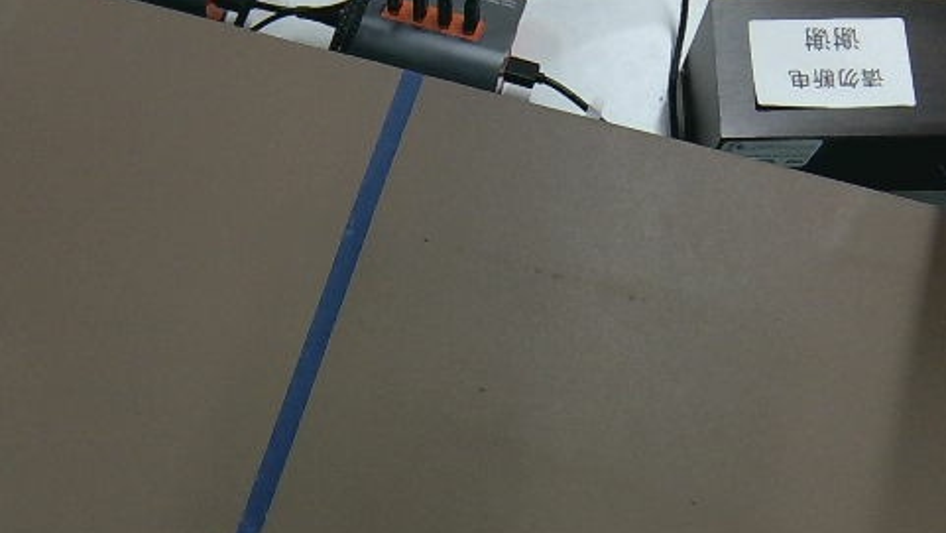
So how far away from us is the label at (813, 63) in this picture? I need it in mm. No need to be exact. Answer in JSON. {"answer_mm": 464}
